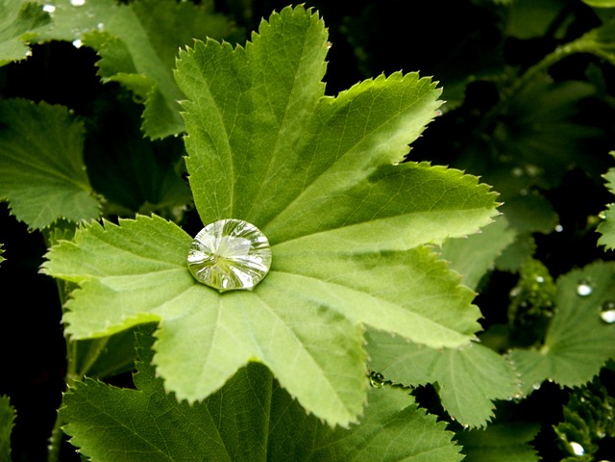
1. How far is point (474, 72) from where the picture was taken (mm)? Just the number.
157
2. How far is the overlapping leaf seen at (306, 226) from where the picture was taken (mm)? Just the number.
110
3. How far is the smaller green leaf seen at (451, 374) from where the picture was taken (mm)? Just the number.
122
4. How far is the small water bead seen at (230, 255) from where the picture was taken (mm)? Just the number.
108
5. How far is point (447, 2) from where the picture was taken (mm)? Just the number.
162
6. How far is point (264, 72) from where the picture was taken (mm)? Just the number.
110
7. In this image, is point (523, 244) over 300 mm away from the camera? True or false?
False.
